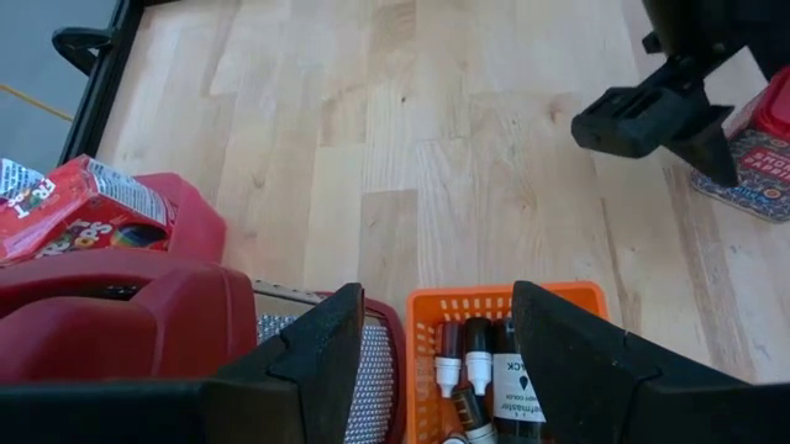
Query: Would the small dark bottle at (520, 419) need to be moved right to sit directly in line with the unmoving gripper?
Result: No
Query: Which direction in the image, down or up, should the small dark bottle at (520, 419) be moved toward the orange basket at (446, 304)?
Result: up
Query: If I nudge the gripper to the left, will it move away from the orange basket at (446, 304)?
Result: Yes
